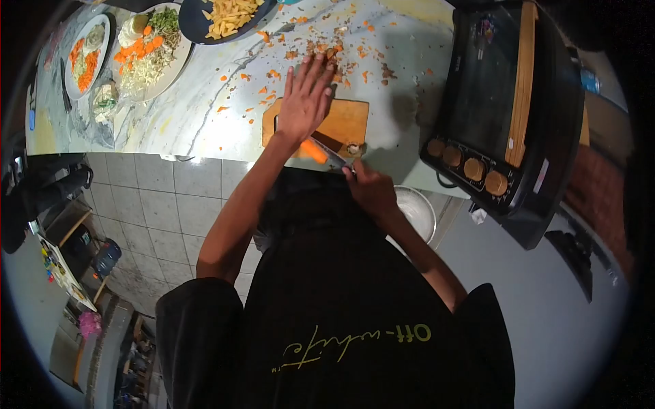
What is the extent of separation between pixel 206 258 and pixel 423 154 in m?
0.540

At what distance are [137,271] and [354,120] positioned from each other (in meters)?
2.823

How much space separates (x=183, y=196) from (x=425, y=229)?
1793 mm

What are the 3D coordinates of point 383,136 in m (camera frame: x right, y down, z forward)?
(0.155, -0.167, 0.481)

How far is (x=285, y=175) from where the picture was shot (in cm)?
60.2

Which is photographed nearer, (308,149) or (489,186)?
(489,186)

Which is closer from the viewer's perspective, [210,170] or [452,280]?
[452,280]

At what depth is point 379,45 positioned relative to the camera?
364mm

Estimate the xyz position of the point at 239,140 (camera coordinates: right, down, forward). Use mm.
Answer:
(-183, -144, 434)

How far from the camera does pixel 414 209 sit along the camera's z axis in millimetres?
1346

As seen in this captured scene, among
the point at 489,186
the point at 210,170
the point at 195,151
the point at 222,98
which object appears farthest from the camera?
the point at 210,170

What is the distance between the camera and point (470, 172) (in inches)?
12.76

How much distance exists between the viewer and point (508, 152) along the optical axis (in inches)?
9.41

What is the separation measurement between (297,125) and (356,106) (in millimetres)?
157

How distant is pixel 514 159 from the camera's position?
0.758ft

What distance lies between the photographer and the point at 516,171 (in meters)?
0.235

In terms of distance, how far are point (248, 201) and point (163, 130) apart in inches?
13.30

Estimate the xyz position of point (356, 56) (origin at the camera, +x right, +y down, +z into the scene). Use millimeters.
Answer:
(79, -326, 374)

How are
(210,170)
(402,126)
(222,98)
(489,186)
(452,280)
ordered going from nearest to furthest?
(489,186), (452,280), (222,98), (402,126), (210,170)

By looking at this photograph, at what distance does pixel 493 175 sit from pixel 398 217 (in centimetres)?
20.2

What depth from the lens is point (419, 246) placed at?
14.33 inches

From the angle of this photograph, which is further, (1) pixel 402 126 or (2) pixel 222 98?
(1) pixel 402 126

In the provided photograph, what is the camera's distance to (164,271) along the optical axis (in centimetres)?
177.4
